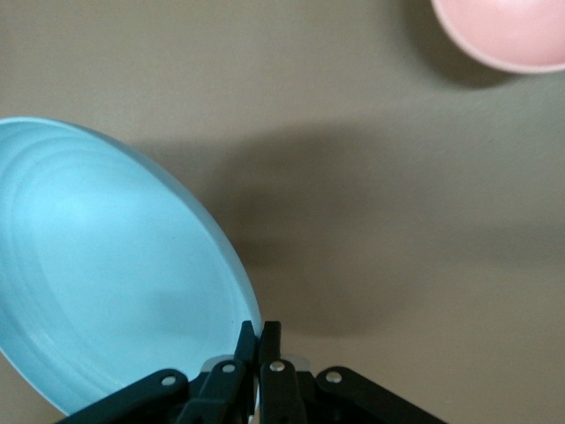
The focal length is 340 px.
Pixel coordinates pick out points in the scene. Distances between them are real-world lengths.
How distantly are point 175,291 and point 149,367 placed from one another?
6.2cm

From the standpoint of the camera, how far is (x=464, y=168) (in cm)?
27.0

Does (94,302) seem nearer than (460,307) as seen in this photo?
Yes

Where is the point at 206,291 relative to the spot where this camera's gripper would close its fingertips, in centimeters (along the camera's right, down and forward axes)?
(-2.9, -2.0, 1.1)

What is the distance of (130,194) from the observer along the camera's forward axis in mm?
162

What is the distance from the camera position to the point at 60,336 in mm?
214

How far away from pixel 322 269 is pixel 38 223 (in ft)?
0.72

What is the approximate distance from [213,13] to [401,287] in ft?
0.94

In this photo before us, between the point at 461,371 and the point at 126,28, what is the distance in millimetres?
436

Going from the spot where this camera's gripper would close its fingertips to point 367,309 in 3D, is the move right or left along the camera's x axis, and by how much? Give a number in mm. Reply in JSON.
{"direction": "right", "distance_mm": 88}

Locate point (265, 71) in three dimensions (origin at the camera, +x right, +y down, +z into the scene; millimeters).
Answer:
(-16, -119, 286)

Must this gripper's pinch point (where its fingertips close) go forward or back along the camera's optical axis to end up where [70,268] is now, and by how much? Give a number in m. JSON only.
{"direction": "forward", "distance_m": 0.033}

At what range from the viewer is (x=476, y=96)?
255mm

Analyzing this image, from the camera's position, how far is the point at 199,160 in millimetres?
319

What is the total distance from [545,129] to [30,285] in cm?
36.7

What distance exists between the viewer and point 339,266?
0.31 meters

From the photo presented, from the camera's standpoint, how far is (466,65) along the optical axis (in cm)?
24.9

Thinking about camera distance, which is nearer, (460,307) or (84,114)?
(460,307)

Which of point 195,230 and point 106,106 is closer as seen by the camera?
point 195,230

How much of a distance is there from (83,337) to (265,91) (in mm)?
227

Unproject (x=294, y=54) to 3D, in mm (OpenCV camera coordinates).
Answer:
(8, -130, 278)

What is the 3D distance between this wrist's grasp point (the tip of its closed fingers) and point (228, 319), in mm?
23

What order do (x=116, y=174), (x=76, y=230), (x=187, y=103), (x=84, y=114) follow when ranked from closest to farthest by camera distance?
(x=116, y=174), (x=76, y=230), (x=187, y=103), (x=84, y=114)

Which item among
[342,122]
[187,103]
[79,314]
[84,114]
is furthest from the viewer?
[84,114]

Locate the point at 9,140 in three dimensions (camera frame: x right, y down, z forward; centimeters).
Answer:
(-12.6, -3.3, 15.4)

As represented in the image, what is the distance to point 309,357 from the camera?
343mm

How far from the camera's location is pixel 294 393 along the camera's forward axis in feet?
0.32
